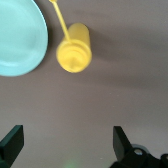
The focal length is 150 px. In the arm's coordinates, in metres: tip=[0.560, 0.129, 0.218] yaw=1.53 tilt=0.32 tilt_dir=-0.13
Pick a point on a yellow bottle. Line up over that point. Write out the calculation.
Yellow bottle: pixel (74, 49)
Going straight down, the gripper lands at: (77, 59)
Gap right in the image ≈ 0.003 m
Gap up in the image ≈ 0.069 m
Image right, in the arm's axes = (cos(yaw), sin(yaw)) = (cos(1.53), sin(1.53)) = (0.041, 0.999)
Image up, in the arm's axes = (-sin(yaw), cos(yaw)) = (-0.999, 0.041)
Move = gap right × image right + gap up × image up = 0.003 × (0.041, 0.999) + 0.069 × (-0.999, 0.041) = (-0.069, 0.006) m
Goal = tip + move = (0.560, 0.129) + (-0.069, 0.006) = (0.491, 0.135) m
Distance to move = √((-0.069)² + 0.006²) = 0.069 m
Lined up already (within 0.02 m)? 0.069 ≥ 0.02, so no
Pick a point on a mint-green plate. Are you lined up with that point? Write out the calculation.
Mint-green plate: pixel (0, 25)
Going straight down, the gripper lands at: (77, 59)
Gap right in the image ≈ -0.164 m
Gap up in the image ≈ 0.080 m
Image right, in the arm's axes = (cos(yaw), sin(yaw)) = (cos(1.53), sin(1.53)) = (0.041, 0.999)
Image up, in the arm's axes = (-sin(yaw), cos(yaw)) = (-0.999, 0.041)
Move = gap right × image right + gap up × image up = -0.164 × (0.041, 0.999) + 0.080 × (-0.999, 0.041) = (-0.087, -0.161) m
Goal = tip + move = (0.560, 0.129) + (-0.087, -0.161) = (0.473, -0.032) m
Distance to move = √((-0.087)² + (-0.161)²) = 0.183 m
Lined up (within 0.02 m)? 0.183 ≥ 0.02, so no
